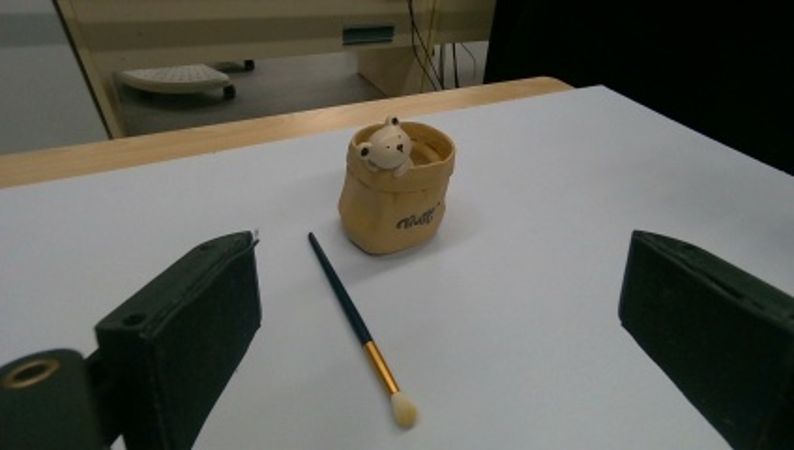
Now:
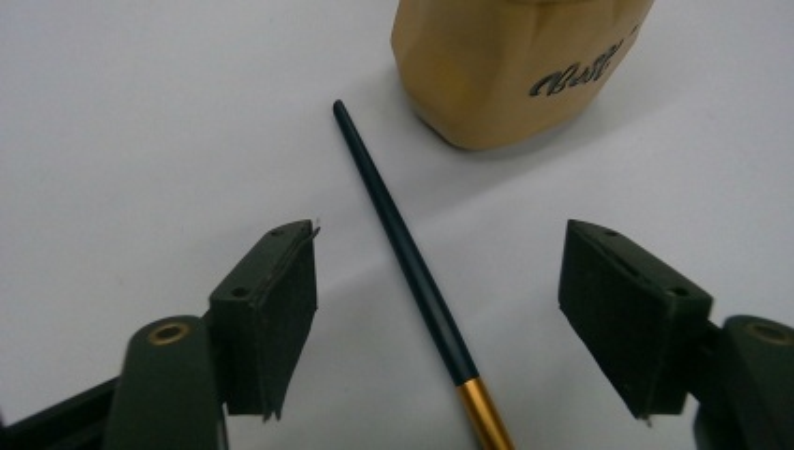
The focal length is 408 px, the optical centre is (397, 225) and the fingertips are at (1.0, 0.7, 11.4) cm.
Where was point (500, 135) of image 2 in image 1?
[386, 246]
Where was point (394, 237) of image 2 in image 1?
[336, 290]
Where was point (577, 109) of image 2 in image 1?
[425, 238]
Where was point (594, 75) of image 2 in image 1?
[425, 221]
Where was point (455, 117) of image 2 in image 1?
[365, 236]
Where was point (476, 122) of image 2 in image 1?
[374, 239]
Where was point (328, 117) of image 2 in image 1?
[305, 239]
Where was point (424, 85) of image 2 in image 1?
[351, 223]
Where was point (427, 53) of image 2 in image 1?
[353, 210]
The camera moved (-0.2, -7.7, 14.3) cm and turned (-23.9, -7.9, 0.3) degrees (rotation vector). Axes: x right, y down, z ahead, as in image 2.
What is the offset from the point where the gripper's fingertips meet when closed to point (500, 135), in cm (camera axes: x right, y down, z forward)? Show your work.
Same point in image 1: (386, 246)
Lens distortion: small
Corrected for the turn = (386, 246) rotated by (23.9, 7.9, -0.3) degrees = (444, 68)
Parallax in y = 68 - 135 = -67 px
Pixels from centre = 68 - 225 = -157 px
Depth = (focal length * move down - pixels from centre * move ahead) / parallax = (408 * (-7.7) - (-157) * 14.3) / (-67) = (-3141.6 - (-2245.1)) / (-67) = -896.5 / (-67) = 13.4 cm
Right of the camera = (x - centre x) * depth / focal length = (500 - 397) * 13.4 / 408 = 3.4 cm
Down from the camera = (y - centre y) * depth / focal length = (135 - 225) * 13.4 / 408 = -3.0 cm
From the fingertips = (right, down, depth) - fingertips = (3.4, -3.0, 13.4) - (1.0, 0.7, 11.4) = (2.4, -3.7, 2.0) cm
Would closing now pinch that exact spot? no
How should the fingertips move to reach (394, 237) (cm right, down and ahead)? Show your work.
Same point in image 1: (336, 290)
Lens distortion: small
Corrected for the turn = (336, 290) rotated by (23.9, 7.9, -0.3) degrees = (393, 117)
Parallax in y = 117 - 237 = -120 px
Pixels from centre = 117 - 225 = -108 px
Depth = (focal length * move down - pixels from centre * move ahead) / parallax = (408 * (-7.7) - (-108) * 14.3) / (-120) = (-3141.6 - (-1544.4)) / (-120) = -1597.2 / (-120) = 13.3 cm
Right of the camera = (x - centre x) * depth / focal length = (394 - 397) * 13.3 / 408 = -0.1 cm
Down from the camera = (y - centre y) * depth / focal length = (237 - 225) * 13.3 / 408 = 0.4 cm
From the fingertips = (right, down, depth) - fingertips = (-0.1, 0.4, 13.3) - (1.0, 0.7, 11.4) = (-1.1, -0.3, 1.9) cm
Would closing now pinch that exact spot? no
